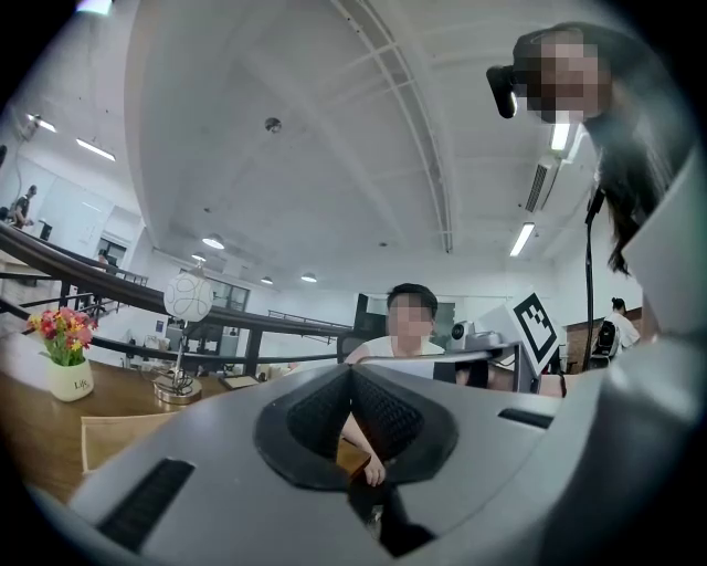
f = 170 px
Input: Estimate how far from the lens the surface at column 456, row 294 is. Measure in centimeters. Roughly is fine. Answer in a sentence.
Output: The z-distance from the camera to the surface at column 456, row 294 is 420 centimeters.
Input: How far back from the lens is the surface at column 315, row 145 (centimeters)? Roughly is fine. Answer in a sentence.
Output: From where the picture was taken, the surface at column 315, row 145 is about 208 centimeters away.
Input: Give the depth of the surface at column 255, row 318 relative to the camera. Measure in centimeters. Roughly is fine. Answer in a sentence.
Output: The depth of the surface at column 255, row 318 is 74 centimeters.
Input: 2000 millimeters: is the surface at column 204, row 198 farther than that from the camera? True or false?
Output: true
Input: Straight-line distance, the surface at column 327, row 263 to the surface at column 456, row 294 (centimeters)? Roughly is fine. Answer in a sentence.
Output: The estimated distance from the surface at column 456, row 294 to the surface at column 327, row 263 is 408 centimeters.
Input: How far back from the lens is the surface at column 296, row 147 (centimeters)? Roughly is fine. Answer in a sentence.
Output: The z-distance from the camera to the surface at column 296, row 147 is 210 centimeters.
